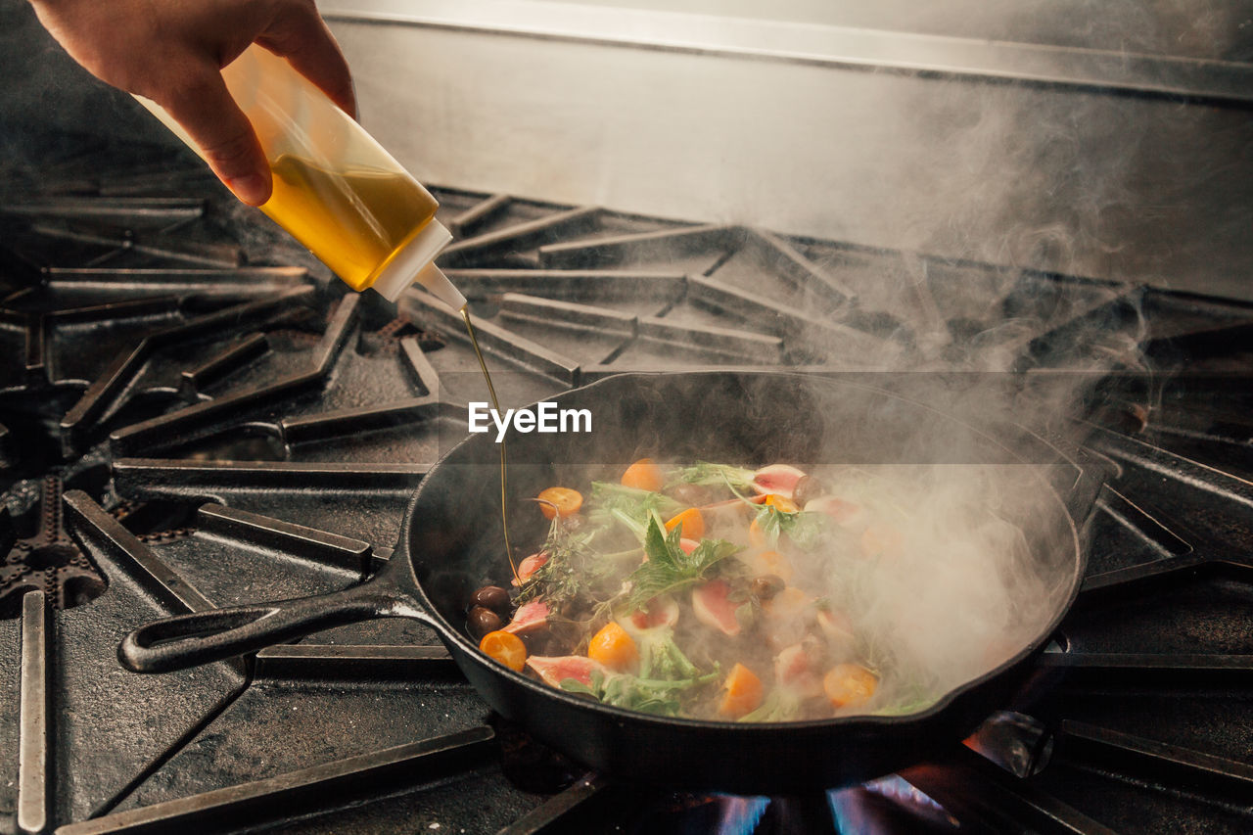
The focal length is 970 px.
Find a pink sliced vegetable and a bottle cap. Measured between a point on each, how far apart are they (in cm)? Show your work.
Pink sliced vegetable: at (564, 669), depth ~ 42.4 cm
Bottle cap: at (420, 267), depth ~ 42.3 cm
Gap across the image ~ 18.7 cm
Depth gap = 42.4 - 42.3 = 0.1 cm
Total distance = sqrt(gap across the image**2 + depth gap**2) = sqrt(18.7**2 + 0.1**2) = 18.7 cm
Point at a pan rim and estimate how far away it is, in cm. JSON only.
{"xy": [730, 724], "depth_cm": 32.4}
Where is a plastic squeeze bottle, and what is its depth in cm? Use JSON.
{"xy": [336, 182], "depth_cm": 41.2}
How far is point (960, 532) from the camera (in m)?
0.515
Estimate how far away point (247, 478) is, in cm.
54.9
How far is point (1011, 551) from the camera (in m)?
0.487
